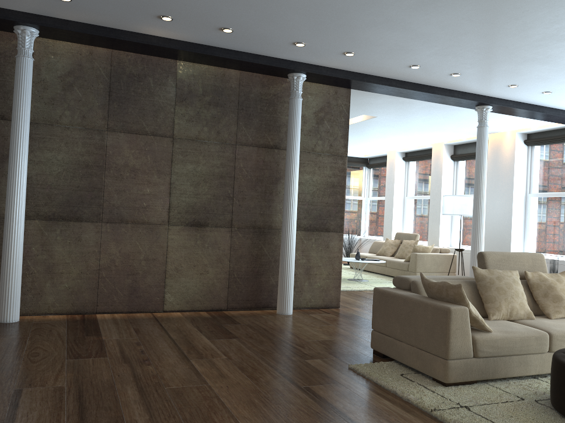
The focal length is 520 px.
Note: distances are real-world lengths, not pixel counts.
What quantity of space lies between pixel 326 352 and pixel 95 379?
1.94 meters

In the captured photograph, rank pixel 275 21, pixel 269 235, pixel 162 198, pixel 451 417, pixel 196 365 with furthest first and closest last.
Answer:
1. pixel 269 235
2. pixel 162 198
3. pixel 275 21
4. pixel 196 365
5. pixel 451 417

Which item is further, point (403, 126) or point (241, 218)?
point (403, 126)

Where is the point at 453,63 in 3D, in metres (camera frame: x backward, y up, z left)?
(-5.80, 1.67, -1.92)

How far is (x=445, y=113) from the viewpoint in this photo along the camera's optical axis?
8.43m

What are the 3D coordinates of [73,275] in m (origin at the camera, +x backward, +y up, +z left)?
(-5.56, -0.69, 2.23)

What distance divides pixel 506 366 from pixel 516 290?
2.79 ft

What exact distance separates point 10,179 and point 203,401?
10.5ft

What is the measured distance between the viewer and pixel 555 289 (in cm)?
467

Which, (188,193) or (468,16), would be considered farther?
(188,193)

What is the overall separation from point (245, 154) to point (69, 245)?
2.23 metres

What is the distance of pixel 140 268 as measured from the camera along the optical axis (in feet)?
19.1

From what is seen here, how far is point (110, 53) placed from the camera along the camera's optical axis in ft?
18.6

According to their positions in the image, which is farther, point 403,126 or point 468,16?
point 403,126

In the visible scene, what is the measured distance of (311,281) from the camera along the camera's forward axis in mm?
6640

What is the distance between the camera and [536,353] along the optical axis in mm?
3998

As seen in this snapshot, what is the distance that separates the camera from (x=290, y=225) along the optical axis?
618 cm

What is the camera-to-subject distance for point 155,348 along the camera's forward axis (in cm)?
439

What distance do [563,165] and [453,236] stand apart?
3057 millimetres

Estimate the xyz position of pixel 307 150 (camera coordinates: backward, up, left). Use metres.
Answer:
(-6.59, 0.78, -0.32)

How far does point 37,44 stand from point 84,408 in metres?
3.99

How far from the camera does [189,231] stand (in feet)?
19.8

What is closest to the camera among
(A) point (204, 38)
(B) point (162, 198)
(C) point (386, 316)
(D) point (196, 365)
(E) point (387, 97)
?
(D) point (196, 365)
